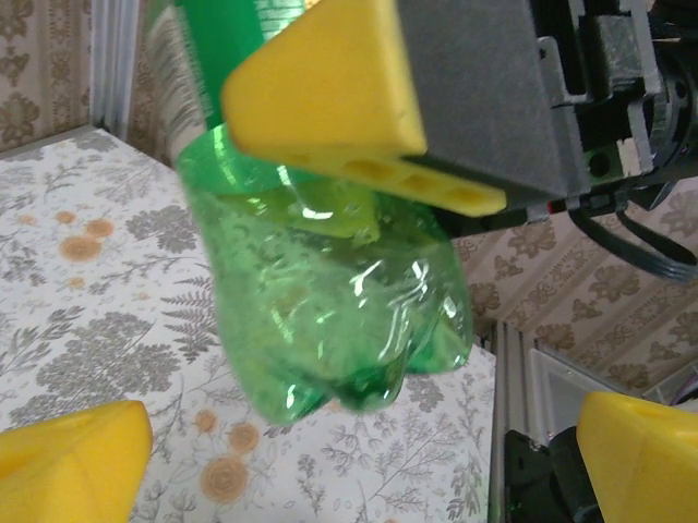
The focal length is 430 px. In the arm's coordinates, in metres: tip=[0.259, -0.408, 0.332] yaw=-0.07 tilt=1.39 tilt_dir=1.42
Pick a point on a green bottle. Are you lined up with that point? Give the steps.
Green bottle: at (328, 316)
Where the gripper would land, going straight down: (360, 417)
Offset right in the image: about -0.013 m
Offset up in the image: about 0.013 m
Image right, in the arm's axes = (cos(yaw), sin(yaw)) = (cos(-0.07), sin(-0.07)) = (0.998, -0.070)
Image up, in the arm's axes = (-sin(yaw), cos(yaw)) = (0.070, 0.998)
Move = offset right * image right + offset up * image up = -0.013 * (0.998, -0.070) + 0.013 * (0.070, 0.998) = (-0.012, 0.014) m
Goal = tip + move = (0.259, -0.408) + (-0.012, 0.014) = (0.247, -0.394) m
Length of the move = sqrt((-0.012)^2 + 0.014^2) = 0.018 m
Lined up (within 0.02 m)? 0.018 < 0.02, so yes
